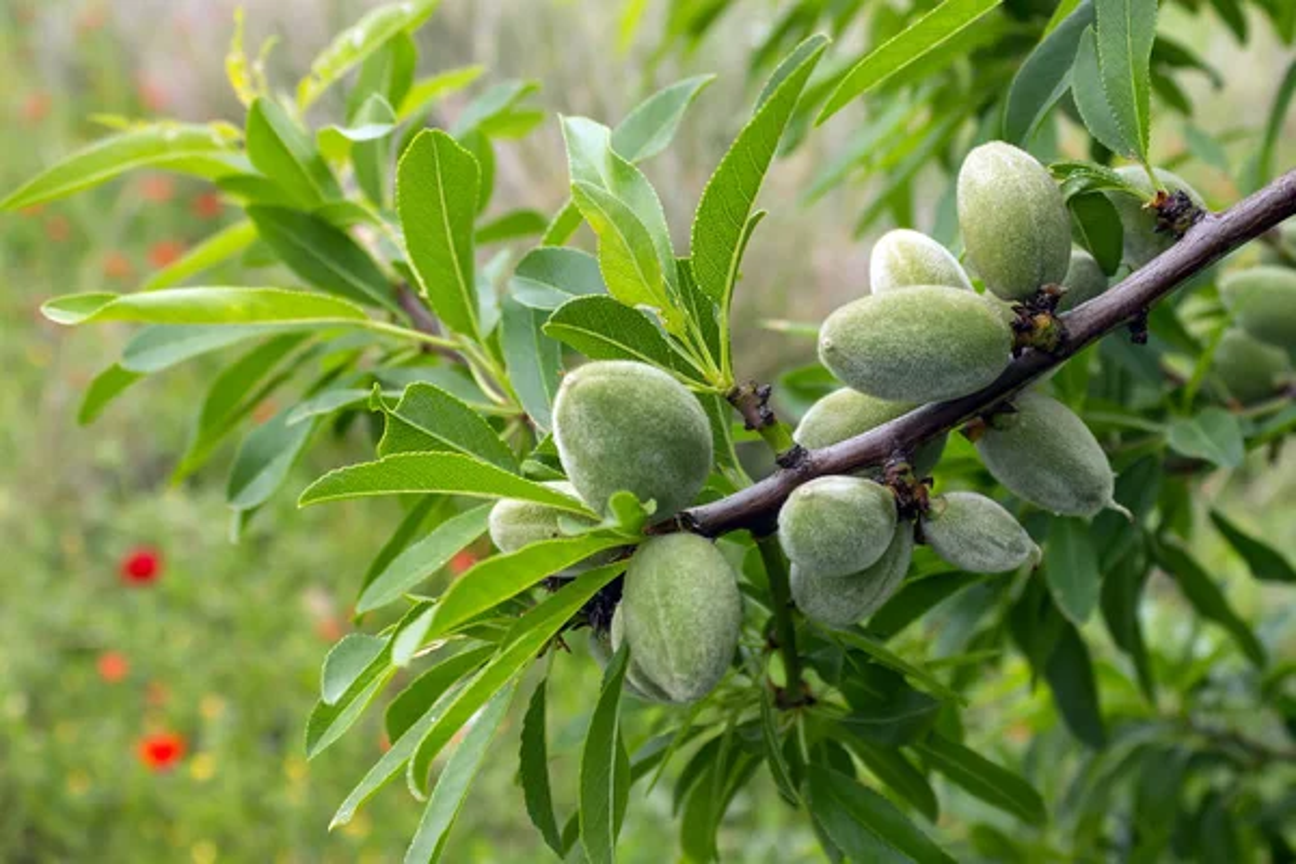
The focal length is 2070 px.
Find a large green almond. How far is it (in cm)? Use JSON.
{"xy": [916, 344], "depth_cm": 35.9}
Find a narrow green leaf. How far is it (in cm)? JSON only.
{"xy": [433, 480], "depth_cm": 36.4}
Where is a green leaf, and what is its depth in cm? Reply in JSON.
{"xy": [206, 305], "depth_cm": 45.7}
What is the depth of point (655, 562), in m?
0.361
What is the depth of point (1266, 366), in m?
0.546
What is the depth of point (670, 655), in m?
0.356
